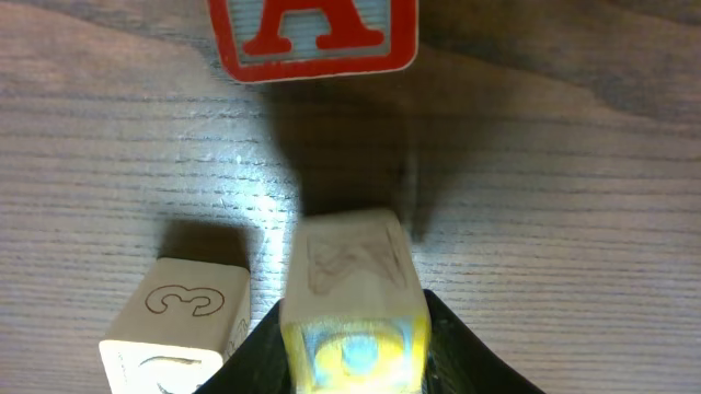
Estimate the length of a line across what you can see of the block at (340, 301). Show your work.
True size ≈ 3.1 cm
Endpoints: (283, 301), (425, 301)
Size in the image = 425 − 283 = 142 px
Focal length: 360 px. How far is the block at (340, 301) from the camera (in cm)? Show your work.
Depth = focal length × true size / size in the image = 360 × 3.1 / 142 = 7.9 cm
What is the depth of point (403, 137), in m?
0.09
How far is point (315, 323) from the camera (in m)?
0.07
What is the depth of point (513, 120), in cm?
8.8
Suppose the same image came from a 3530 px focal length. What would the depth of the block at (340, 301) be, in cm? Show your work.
Depth = focal length × true size / size in the image = 3530 × 3.1 / 142 = 77.1 cm
